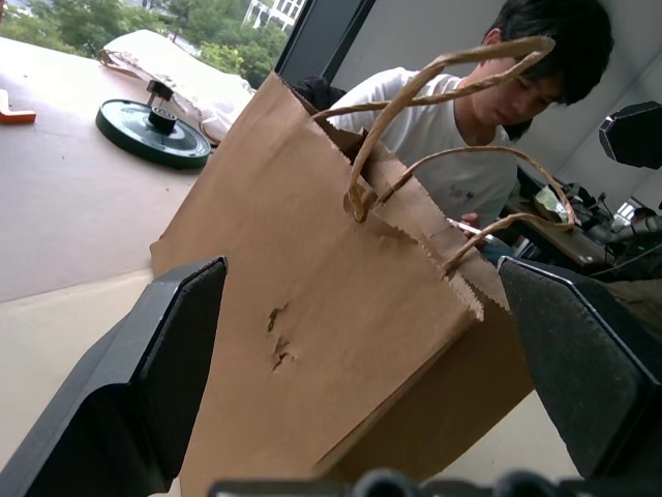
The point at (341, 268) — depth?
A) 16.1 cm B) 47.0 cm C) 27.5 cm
A
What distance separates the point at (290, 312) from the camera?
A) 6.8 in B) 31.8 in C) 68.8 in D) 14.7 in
A
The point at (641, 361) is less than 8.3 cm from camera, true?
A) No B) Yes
B
